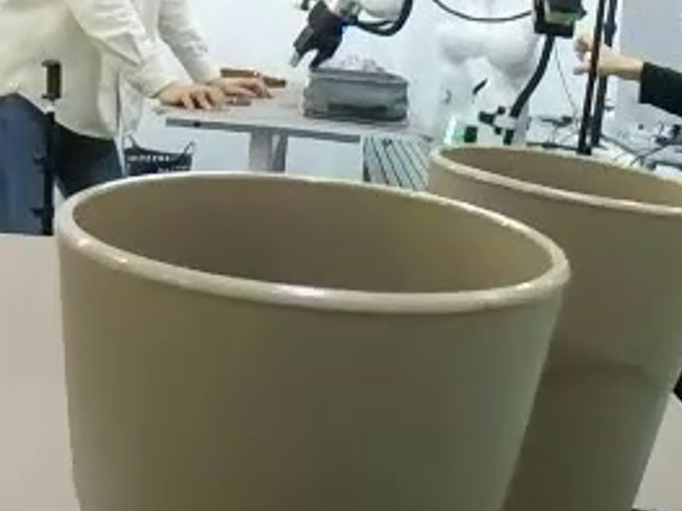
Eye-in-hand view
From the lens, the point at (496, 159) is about 12 in away.
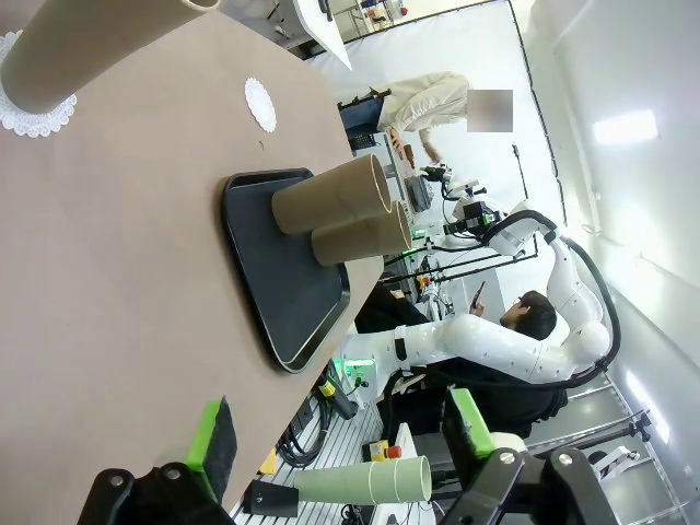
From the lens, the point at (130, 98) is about 13 in away.
